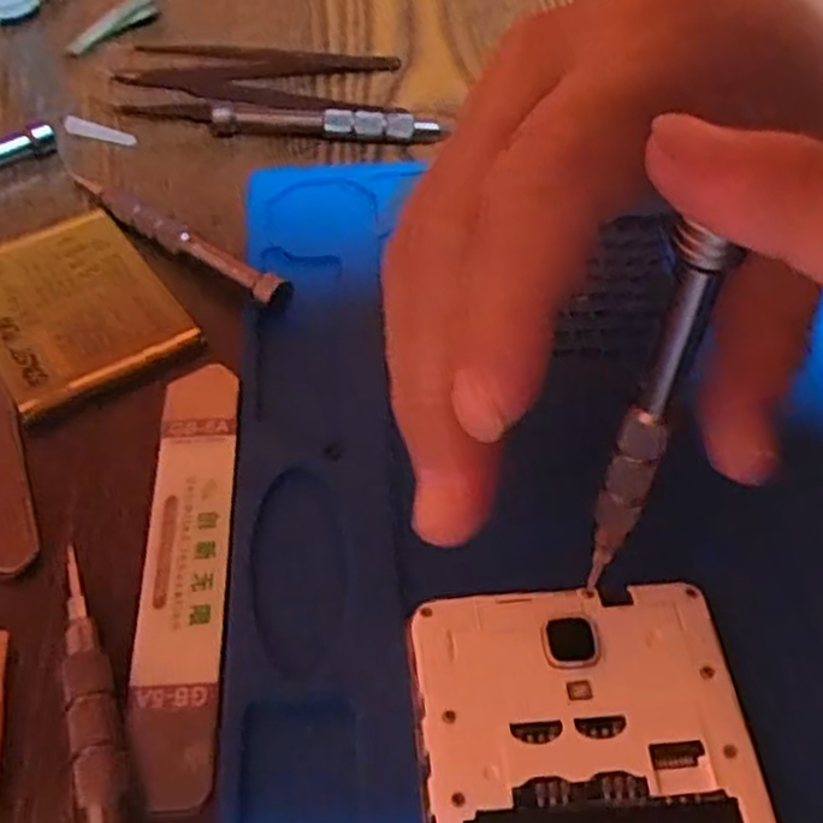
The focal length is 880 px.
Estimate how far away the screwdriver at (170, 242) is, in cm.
28.5
